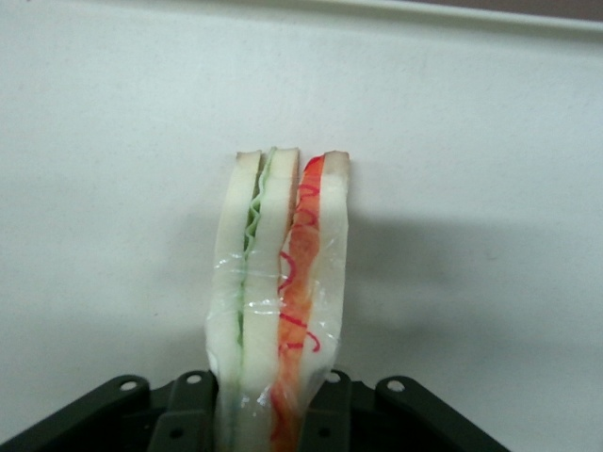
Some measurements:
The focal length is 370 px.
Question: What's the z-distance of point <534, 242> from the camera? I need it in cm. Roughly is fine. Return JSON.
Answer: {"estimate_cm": 18}

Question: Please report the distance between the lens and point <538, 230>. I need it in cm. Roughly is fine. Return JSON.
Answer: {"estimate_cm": 18}

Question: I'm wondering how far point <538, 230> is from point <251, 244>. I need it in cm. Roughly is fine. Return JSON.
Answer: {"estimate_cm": 15}

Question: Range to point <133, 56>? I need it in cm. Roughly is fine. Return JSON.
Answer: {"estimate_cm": 17}

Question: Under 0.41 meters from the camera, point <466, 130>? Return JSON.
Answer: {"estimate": true}

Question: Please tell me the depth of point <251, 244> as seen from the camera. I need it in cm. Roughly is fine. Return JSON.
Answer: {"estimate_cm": 13}

